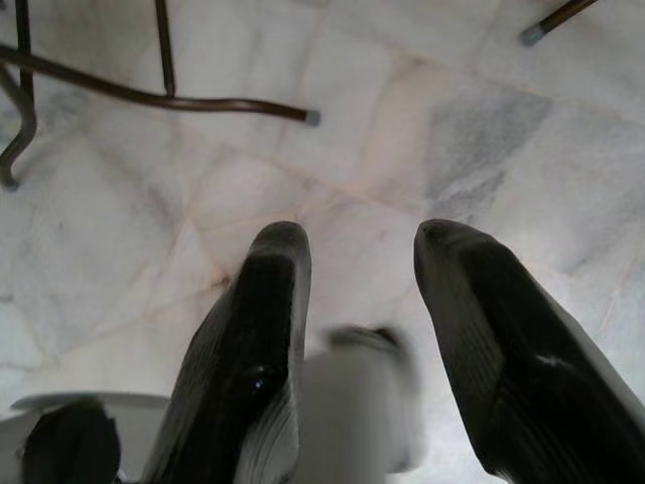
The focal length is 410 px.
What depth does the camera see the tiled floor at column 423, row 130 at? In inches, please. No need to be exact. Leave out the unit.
26
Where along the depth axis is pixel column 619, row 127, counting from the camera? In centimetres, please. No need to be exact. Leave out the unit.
61
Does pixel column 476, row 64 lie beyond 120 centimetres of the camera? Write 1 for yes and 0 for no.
0
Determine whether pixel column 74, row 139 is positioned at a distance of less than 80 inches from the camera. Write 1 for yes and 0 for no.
1
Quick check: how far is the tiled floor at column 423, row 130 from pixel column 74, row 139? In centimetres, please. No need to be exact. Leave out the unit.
71
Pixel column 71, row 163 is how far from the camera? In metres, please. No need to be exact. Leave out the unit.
0.84
